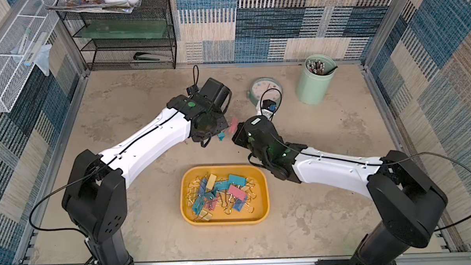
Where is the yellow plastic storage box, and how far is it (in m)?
(211, 195), 0.837 m
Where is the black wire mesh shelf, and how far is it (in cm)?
(119, 24), 109.1 cm
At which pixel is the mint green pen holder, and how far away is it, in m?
(313, 88), 1.053 m
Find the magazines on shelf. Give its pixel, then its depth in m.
(79, 3), 0.928 m
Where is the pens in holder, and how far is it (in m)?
(317, 67), 0.977 m
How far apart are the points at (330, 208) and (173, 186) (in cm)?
46.8
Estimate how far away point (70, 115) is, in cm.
114.0
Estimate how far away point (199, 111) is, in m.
0.610
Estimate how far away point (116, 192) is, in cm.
44.4
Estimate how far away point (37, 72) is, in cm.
74.7
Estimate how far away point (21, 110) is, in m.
0.876
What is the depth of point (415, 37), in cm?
97.6
